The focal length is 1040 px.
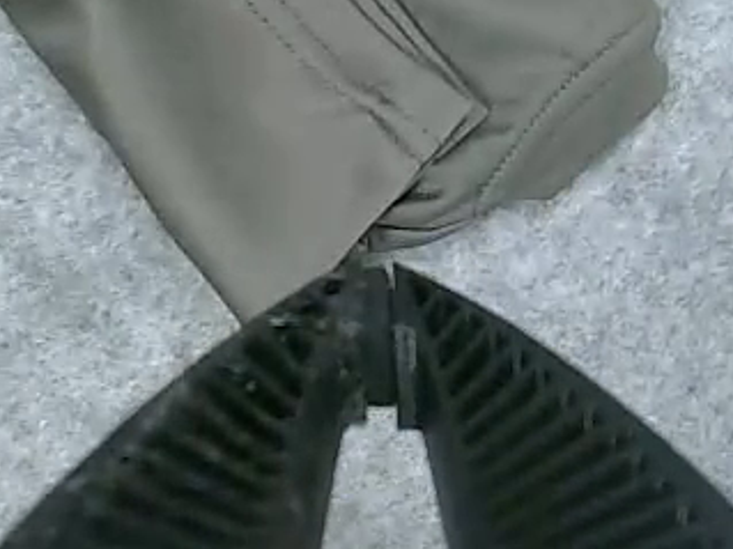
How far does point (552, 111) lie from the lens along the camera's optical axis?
27.8 centimetres

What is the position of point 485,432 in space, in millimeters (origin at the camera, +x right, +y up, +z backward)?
(12, -15, -104)

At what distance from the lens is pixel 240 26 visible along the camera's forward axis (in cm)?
25.6

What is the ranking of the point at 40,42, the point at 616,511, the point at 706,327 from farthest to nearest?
the point at 706,327 > the point at 40,42 > the point at 616,511

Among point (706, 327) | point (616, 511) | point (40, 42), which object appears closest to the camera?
point (616, 511)

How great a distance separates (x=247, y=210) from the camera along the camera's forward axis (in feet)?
0.90

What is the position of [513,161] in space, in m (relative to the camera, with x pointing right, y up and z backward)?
(0.040, 0.030, -0.282)

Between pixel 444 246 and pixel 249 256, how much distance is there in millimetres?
53

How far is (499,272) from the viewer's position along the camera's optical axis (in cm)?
29.4

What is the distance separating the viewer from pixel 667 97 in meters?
0.28

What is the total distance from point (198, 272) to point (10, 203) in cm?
4.8

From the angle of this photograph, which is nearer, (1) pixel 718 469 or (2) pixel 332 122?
(2) pixel 332 122

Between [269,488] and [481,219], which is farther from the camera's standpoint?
[481,219]

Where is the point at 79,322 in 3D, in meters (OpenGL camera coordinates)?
(-0.073, -0.012, -0.279)

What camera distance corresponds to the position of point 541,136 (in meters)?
0.28

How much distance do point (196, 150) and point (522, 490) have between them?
18.6 centimetres

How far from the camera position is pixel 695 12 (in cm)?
27.5

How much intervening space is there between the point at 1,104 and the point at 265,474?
0.18 m

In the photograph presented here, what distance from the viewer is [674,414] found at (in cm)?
32.1

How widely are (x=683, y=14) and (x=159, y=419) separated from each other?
0.714 ft

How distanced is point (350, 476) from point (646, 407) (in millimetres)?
91

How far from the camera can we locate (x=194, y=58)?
0.844 ft
